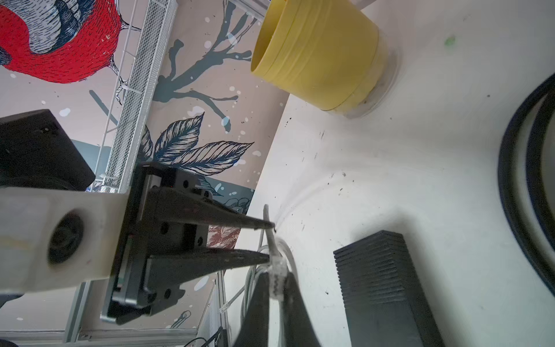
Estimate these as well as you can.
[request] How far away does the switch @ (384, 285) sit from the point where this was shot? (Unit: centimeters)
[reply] 15.9 cm
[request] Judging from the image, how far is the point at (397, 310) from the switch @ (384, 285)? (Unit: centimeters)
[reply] 1.6 cm
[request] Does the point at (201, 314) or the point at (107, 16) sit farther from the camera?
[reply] the point at (201, 314)
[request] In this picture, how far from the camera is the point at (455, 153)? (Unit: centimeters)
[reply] 16.3 cm
